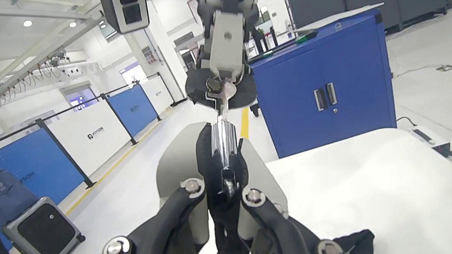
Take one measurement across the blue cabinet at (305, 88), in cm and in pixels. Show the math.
True size ~ 63.7 cm
Opposite edges: (259, 101), (389, 66)
Size in the image = sqrt((389 - 259)**2 + (101 - 66)**2) = 135 px
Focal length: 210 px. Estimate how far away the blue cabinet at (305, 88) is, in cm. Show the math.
Depth = focal length * true size / size in the image = 210 * 63.7 / 135 = 99.1 cm
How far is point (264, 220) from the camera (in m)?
0.081
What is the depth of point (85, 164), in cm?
319.6
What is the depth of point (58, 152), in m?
2.850
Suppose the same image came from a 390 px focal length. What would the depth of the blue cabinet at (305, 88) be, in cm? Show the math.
Depth = focal length * true size / size in the image = 390 * 63.7 / 135 = 184.0 cm
